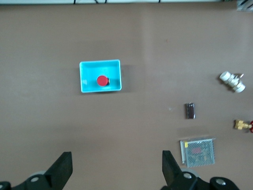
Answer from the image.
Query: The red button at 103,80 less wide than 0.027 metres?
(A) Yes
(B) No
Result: (B)
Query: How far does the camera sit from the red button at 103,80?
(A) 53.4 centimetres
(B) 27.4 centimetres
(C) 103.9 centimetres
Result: (A)
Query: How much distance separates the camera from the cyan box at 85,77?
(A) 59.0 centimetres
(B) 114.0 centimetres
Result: (A)
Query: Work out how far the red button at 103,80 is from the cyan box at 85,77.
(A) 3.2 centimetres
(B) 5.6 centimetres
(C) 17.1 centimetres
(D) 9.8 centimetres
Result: (D)
